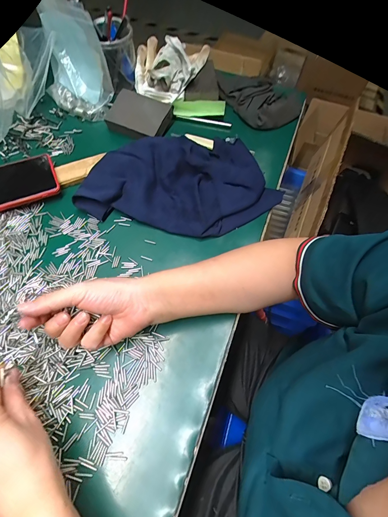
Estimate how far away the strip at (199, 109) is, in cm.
51.6
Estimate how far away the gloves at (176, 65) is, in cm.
52.0
